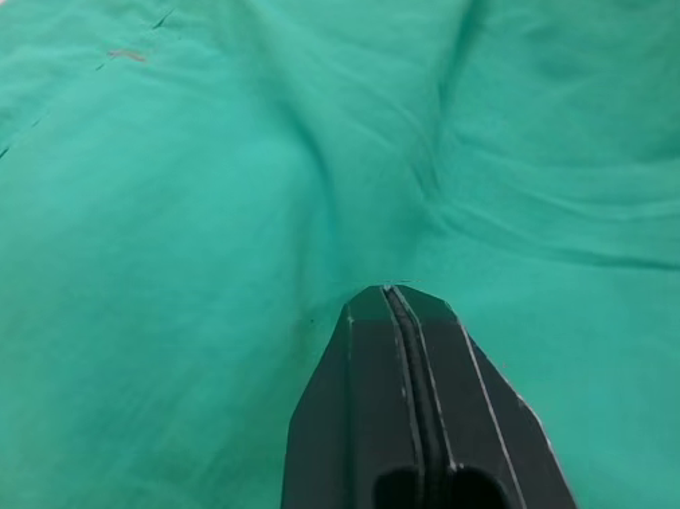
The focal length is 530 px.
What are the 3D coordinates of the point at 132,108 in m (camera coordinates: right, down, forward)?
(-0.042, -0.030, 0.107)

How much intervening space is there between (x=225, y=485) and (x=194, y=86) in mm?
83

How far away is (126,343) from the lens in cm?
8.1

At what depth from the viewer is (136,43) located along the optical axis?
0.398 ft

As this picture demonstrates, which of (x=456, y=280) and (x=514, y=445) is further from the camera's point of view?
(x=456, y=280)

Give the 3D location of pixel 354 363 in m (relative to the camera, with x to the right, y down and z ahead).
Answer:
(0.002, 0.014, 0.067)

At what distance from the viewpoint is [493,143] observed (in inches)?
4.73

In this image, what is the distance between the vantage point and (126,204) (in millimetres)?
93

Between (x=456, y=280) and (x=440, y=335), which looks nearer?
(x=440, y=335)

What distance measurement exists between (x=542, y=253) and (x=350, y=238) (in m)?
0.041

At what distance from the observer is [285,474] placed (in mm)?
59

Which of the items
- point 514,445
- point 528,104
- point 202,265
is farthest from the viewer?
point 528,104

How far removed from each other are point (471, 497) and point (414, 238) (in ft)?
0.193

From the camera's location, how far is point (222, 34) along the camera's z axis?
0.128 m

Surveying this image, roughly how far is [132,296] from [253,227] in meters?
0.024

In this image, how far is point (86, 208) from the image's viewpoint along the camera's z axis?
91 mm

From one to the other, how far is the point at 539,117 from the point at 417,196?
40 mm

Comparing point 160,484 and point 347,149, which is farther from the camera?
point 347,149

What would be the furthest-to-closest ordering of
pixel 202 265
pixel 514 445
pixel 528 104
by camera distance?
pixel 528 104 > pixel 202 265 > pixel 514 445

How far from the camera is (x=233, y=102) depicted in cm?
11.6

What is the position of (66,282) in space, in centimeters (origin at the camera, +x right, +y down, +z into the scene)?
(-4.4, 0.5, 8.4)

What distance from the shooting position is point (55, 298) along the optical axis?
8.2 cm
